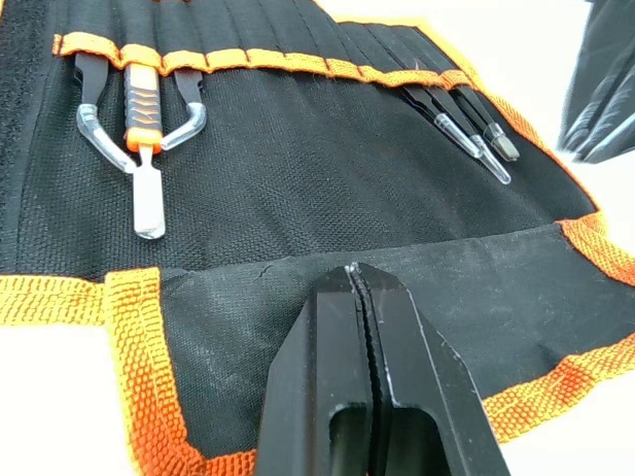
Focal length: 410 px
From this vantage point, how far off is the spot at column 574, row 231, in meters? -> 0.135 meters.
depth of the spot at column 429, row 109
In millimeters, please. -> 169 millimeters.
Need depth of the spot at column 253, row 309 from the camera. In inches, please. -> 3.5 inches.
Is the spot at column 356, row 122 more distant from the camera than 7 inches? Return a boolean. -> False
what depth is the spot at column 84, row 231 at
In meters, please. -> 0.091 meters.
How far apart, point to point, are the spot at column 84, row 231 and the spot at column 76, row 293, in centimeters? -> 1.6 centimeters.
